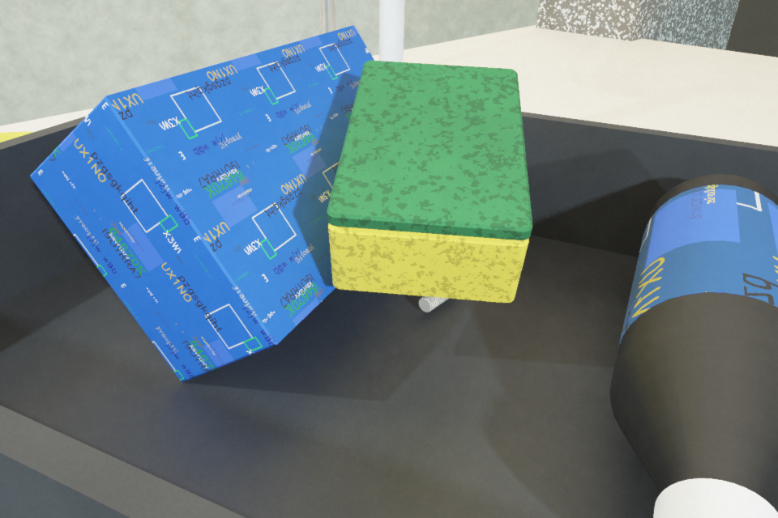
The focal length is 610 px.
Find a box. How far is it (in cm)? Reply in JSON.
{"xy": [214, 196], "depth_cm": 21.5}
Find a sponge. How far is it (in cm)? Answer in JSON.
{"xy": [432, 184], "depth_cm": 21.6}
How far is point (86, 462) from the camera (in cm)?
12.2
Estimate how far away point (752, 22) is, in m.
2.874
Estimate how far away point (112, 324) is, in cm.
28.4
